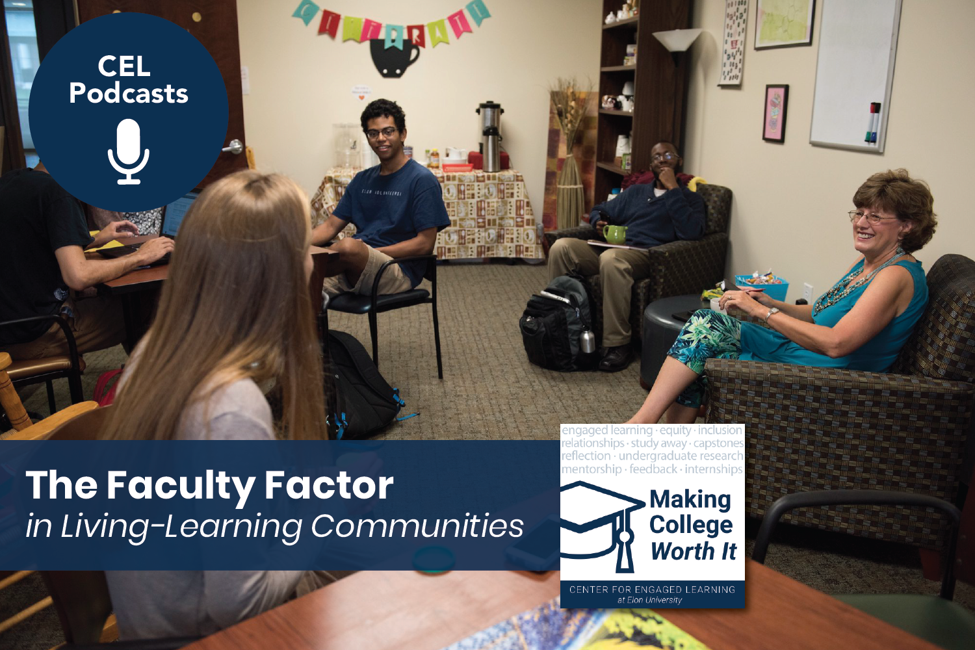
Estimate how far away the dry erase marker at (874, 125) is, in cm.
306.8
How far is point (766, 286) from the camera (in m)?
3.314
